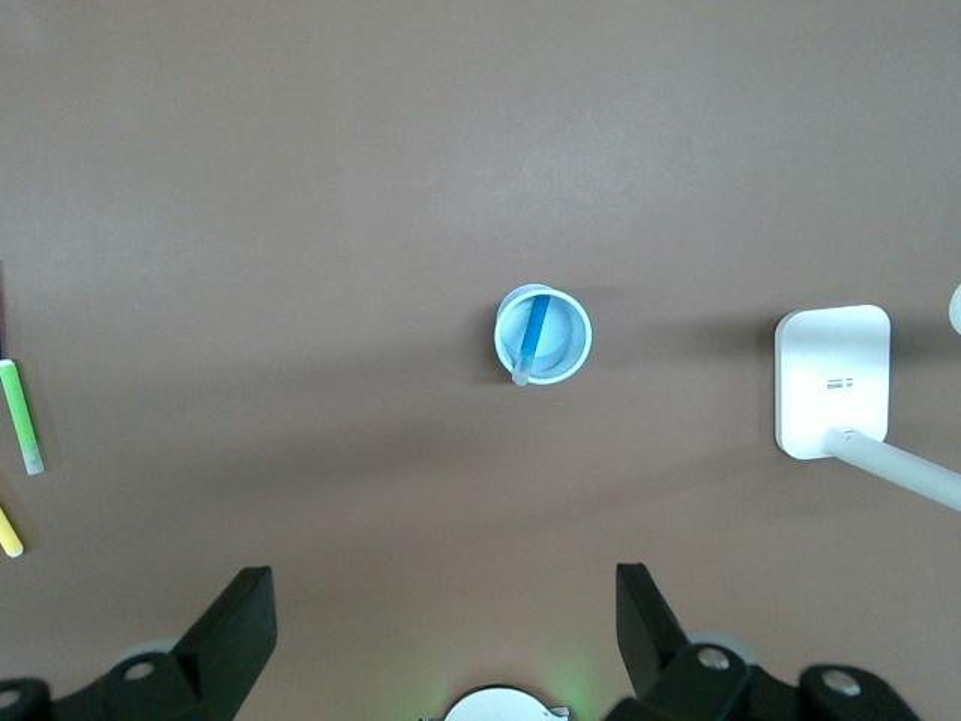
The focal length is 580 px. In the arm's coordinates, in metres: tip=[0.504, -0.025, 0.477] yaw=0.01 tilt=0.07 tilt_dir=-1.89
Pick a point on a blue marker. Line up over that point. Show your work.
Blue marker: pixel (538, 308)
Where the gripper would land: (479, 339)
Gap right in the image ≈ 0.060 m
Gap up in the image ≈ 0.037 m
Image right, in the arm's axes = (cos(yaw), sin(yaw)) = (cos(0.01), sin(0.01)) = (1.000, 0.010)
Image up, in the arm's axes = (-sin(yaw), cos(yaw)) = (-0.010, 1.000)
Move = gap right * image right + gap up * image up = 0.060 * (1.000, 0.010) + 0.037 * (-0.010, 1.000) = (0.060, 0.038) m
Goal = tip + move = (0.504, -0.025) + (0.060, 0.038) = (0.564, 0.013) m
Distance to move = sqrt(0.060^2 + 0.038^2) = 0.071 m
Lined up before the move (within 0.02 m)? 0.071 >= 0.02, so no
